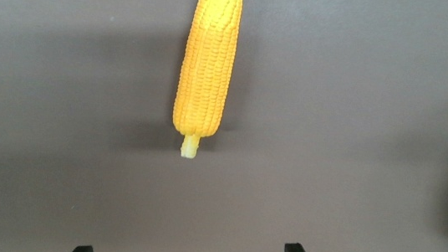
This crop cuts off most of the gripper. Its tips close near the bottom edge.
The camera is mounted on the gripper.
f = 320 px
Aiming the tool tip at the corn without moving forward requires 13 millimeters to the right and 125 millimeters up.
Depth-wise, along the approach, the corn lies in front of the fingers by 144 millimeters.
